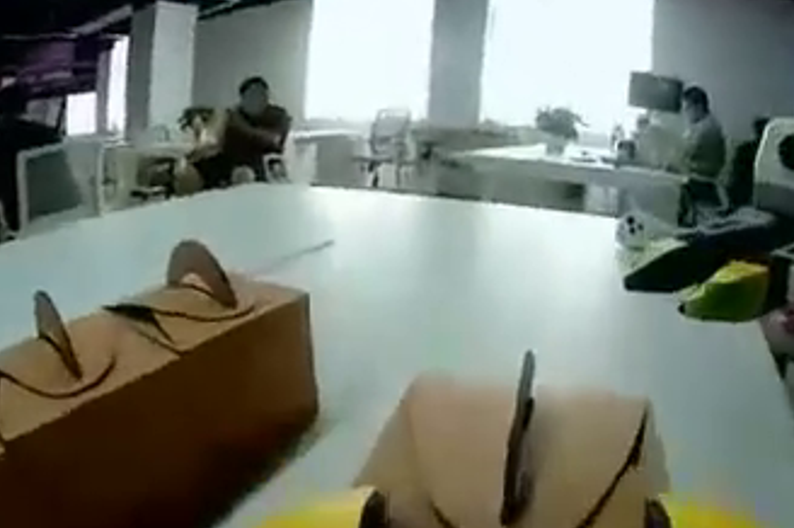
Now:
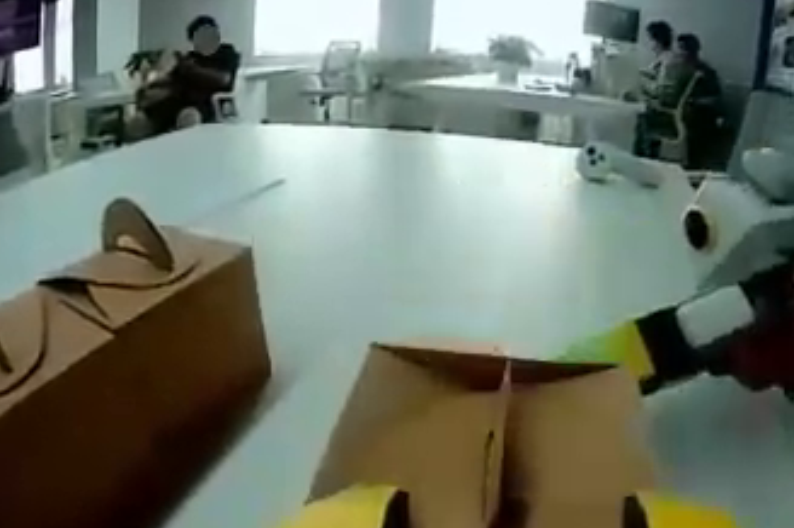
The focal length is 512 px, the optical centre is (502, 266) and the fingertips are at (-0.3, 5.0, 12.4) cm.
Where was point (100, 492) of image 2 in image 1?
[146, 498]
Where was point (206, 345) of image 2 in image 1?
[261, 379]
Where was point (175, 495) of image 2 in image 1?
[217, 511]
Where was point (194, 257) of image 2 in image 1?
[255, 298]
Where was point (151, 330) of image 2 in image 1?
[211, 358]
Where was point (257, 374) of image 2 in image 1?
[305, 413]
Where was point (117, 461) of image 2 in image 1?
[166, 472]
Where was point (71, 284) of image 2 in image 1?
[137, 311]
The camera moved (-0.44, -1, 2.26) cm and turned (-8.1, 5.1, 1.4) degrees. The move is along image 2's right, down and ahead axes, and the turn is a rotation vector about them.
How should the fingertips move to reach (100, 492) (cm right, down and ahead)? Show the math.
Same point in image 1: (146, 498)
Lens distortion: too large to triangulate
Estimated depth ≈ 15.1 cm
Right of the camera ≈ -17.2 cm
Down from the camera ≈ 9.7 cm
Offset = (right, down, depth) - fingertips = (-17.2, 9.7, 15.1) - (-0.3, 5.0, 12.4) = (-16.9, 4.7, 2.7) cm
If I closed now, would that point be between the fingertips? no
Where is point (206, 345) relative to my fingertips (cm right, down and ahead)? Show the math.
Same point in image 1: (261, 379)
Lens distortion: too large to triangulate
Estimated depth ≈ 22.2 cm
Right of the camera ≈ -14.7 cm
Down from the camera ≈ 3.9 cm
Offset = (right, down, depth) - fingertips = (-14.7, 3.9, 22.2) - (-0.3, 5.0, 12.4) = (-14.4, -1.1, 9.8) cm
If I closed now, would that point be between the fingertips? no
